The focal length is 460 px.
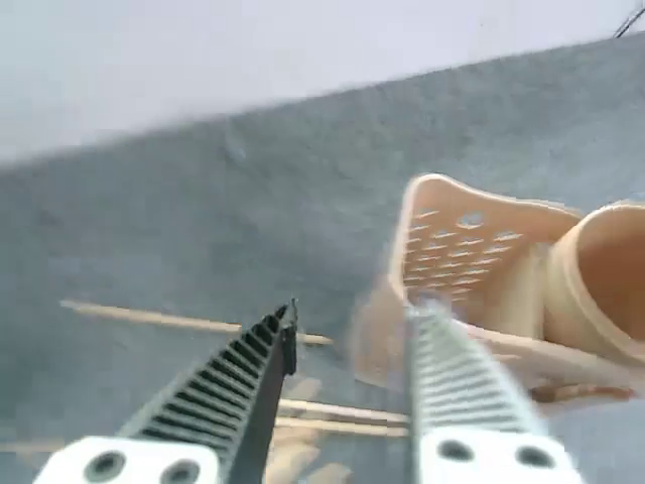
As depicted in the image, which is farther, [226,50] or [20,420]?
[226,50]

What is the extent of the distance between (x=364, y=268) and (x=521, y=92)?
275 millimetres

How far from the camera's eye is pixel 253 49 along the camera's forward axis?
414 millimetres

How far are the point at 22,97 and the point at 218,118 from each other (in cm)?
15.5

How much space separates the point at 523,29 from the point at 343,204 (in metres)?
0.310

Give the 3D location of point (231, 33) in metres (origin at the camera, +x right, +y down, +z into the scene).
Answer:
(-0.072, -0.174, 0.397)

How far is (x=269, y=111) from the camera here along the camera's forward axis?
0.412 m

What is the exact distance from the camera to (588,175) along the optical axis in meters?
0.449

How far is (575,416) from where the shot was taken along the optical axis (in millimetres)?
335

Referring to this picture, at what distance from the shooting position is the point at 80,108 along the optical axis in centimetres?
37.9

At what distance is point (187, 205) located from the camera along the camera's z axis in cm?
35.4

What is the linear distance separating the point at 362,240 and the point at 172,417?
0.972 ft

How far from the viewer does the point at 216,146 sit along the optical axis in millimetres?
381

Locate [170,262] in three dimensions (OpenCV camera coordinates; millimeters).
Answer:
(-104, 20, 334)

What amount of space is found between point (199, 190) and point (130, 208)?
2.06 inches

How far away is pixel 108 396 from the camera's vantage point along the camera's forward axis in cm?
29.3

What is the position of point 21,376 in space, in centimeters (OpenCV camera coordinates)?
(-18.4, 8.9, 28.9)

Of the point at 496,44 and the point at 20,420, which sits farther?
the point at 496,44

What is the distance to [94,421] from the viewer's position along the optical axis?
0.286 m

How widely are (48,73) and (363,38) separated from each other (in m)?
0.275
